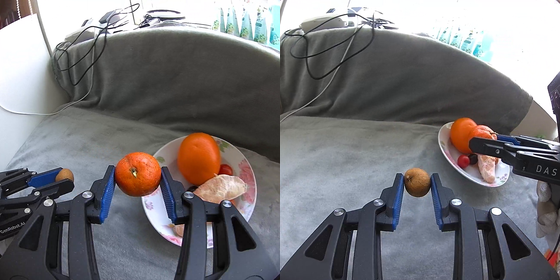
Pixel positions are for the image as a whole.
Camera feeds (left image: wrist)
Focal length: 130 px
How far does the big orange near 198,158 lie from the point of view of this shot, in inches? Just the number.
6.2

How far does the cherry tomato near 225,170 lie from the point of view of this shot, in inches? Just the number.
6.4

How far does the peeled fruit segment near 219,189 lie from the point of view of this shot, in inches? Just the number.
5.2

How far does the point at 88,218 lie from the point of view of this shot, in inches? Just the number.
2.4

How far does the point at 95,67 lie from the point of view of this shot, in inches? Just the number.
10.9

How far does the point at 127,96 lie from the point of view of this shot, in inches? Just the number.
11.9

